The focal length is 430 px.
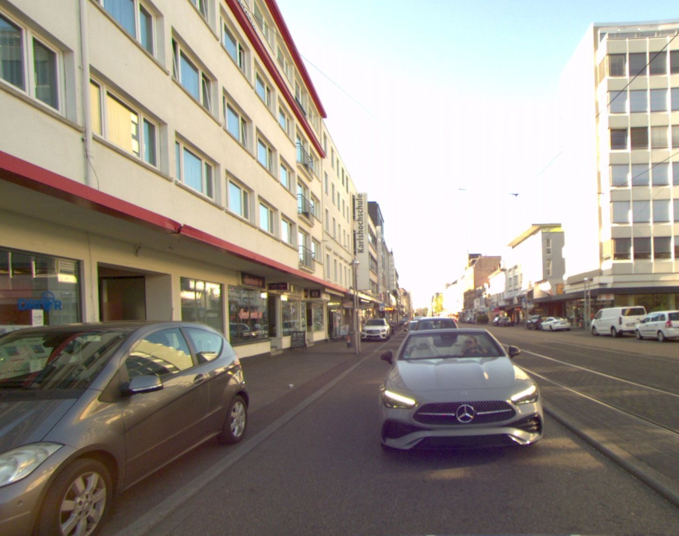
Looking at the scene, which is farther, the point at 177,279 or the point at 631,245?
the point at 631,245

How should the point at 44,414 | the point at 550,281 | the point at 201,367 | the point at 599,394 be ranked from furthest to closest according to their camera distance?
the point at 550,281, the point at 599,394, the point at 201,367, the point at 44,414

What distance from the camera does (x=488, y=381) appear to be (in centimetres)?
459

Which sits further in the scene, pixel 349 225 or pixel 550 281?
pixel 550 281

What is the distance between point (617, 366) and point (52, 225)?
13.1 meters

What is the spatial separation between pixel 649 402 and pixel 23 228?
35.8ft

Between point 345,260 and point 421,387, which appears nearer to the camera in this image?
point 421,387

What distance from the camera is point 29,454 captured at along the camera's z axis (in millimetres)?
3106

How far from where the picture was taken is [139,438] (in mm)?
3872

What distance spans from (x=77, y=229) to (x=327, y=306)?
2223cm

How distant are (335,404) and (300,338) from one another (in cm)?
1372

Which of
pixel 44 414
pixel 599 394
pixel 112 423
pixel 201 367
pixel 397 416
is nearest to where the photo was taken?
pixel 44 414

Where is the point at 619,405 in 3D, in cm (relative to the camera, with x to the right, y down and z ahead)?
(470, 228, 616)

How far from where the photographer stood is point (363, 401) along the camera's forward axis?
28.5 feet

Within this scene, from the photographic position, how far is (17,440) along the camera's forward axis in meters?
3.21

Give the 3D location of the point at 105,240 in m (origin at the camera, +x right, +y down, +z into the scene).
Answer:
(-4.41, -0.46, 9.84)

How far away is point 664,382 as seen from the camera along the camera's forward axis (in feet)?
25.4

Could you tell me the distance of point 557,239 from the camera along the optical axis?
53203 mm

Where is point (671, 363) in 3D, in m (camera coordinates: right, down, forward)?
(9.79, 2.74, 10.66)

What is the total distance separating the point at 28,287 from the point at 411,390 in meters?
12.4

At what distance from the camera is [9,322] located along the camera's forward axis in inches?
392

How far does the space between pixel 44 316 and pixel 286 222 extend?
50.6 feet

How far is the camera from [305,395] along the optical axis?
386 inches
